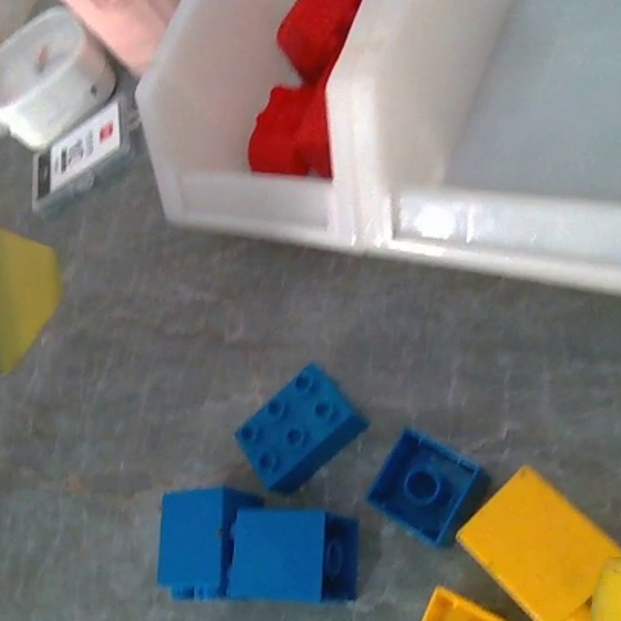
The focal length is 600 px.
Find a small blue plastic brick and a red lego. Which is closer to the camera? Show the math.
Small blue plastic brick: pixel (305, 427), depth ≈ 24.7 cm
Red lego: pixel (311, 37), depth ≈ 28.6 cm
Compare the depths: 24.7 < 28.6
Closer to the camera: small blue plastic brick
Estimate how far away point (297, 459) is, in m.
0.244
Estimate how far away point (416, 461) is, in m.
0.226
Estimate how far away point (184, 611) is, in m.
0.268
